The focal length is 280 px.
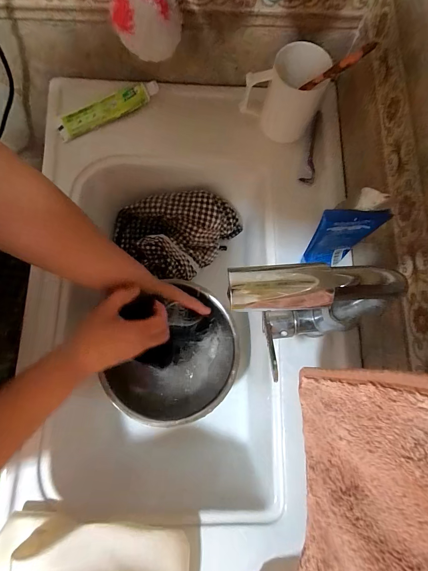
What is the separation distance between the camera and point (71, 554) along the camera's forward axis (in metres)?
0.300

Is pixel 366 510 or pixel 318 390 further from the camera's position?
pixel 318 390

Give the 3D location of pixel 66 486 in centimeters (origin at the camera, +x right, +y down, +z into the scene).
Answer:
(-22.2, 30.4, 42.7)

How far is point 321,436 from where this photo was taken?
26.7cm

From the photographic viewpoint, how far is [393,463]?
153 millimetres

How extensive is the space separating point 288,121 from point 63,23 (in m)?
0.344

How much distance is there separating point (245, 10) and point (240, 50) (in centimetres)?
5.5

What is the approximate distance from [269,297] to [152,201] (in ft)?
1.194

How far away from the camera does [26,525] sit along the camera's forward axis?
0.350 meters

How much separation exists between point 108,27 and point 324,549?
65.2cm

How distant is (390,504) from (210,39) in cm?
55.9

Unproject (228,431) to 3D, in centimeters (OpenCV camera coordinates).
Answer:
(2.6, 26.2, 50.9)

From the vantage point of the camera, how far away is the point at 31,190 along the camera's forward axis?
0.279 metres

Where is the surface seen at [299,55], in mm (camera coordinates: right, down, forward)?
(117, -312, 385)

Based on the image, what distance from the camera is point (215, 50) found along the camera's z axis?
43.0 centimetres

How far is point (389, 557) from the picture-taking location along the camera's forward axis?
16.6cm

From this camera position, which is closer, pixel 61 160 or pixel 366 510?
pixel 366 510

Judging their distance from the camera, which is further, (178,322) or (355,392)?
(178,322)

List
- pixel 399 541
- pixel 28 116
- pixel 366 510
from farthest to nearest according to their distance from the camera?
pixel 28 116 → pixel 366 510 → pixel 399 541

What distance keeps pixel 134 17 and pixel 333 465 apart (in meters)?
0.504

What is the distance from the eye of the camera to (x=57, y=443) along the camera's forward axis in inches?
18.08

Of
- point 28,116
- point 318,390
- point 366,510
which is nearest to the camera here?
point 366,510

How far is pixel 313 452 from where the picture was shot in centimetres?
28.5
